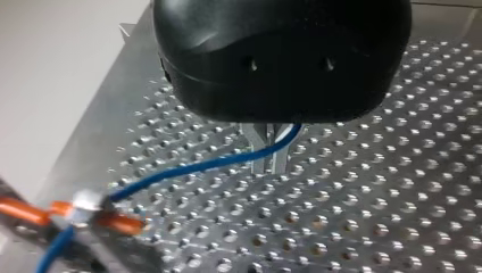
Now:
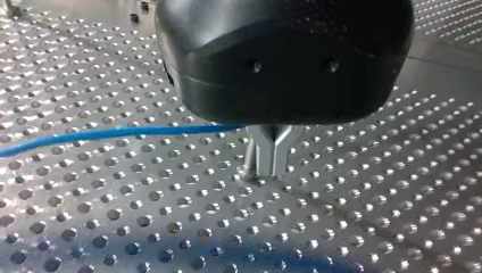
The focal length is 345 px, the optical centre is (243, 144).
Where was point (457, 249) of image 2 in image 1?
out of view
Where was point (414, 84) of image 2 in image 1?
out of view
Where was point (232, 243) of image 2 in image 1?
out of view
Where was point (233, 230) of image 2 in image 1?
out of view
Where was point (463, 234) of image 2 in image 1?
out of view
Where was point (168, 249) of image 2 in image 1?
out of view
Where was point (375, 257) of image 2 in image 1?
out of view
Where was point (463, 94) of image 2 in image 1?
out of view
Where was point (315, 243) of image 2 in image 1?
out of view
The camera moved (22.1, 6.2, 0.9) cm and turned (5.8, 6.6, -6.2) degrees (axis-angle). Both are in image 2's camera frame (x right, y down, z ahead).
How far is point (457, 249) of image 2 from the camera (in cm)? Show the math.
Same point in image 1: out of view, so can't triangulate
Depth ~ 23.8 cm
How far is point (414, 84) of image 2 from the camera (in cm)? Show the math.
Same point in image 1: out of view, so can't triangulate
Depth ~ 37.1 cm
